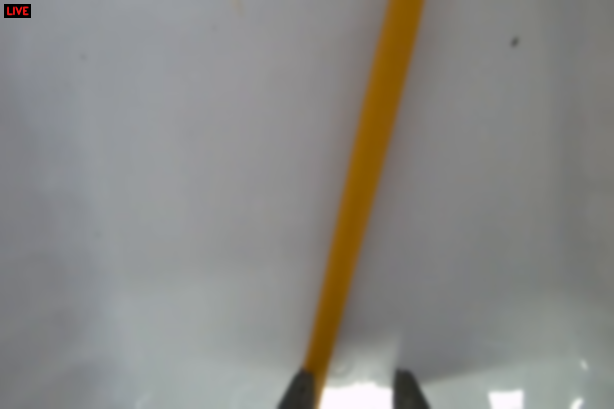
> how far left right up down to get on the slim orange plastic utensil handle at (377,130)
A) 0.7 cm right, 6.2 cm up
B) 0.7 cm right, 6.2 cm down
A
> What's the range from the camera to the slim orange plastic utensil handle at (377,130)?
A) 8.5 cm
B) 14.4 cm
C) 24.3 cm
A
